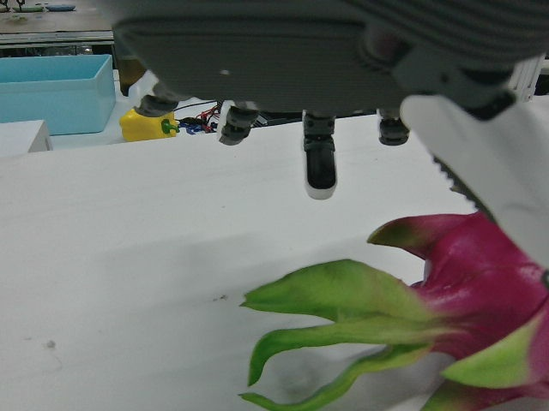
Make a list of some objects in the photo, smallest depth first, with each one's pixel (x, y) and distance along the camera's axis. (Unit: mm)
- pink dragon fruit: [479, 301], 177 mm
- white box: [21, 138], 575 mm
- yellow bell pepper: [135, 127], 676 mm
- light blue box: [71, 70], 873 mm

